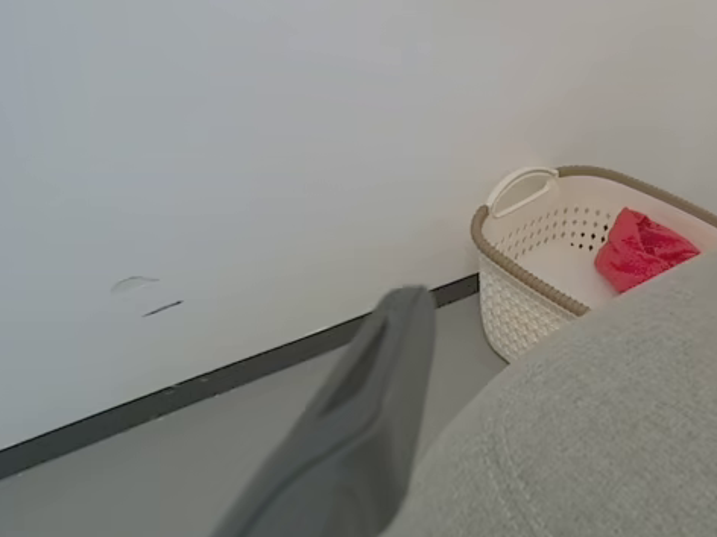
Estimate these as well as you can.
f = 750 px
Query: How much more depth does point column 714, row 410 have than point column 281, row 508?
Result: 20.0 centimeters.
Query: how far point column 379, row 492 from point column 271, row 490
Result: 1.3 centimeters or so.
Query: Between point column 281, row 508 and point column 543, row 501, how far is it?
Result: ~21.9 centimeters
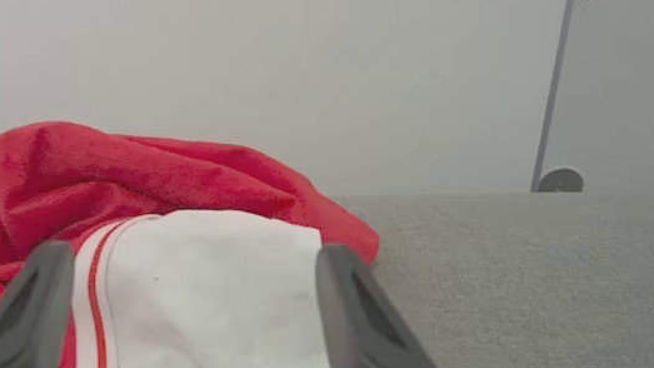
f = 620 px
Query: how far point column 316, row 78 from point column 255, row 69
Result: 5.8 centimeters or so.
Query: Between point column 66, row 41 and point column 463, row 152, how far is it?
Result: ~39.6 centimeters
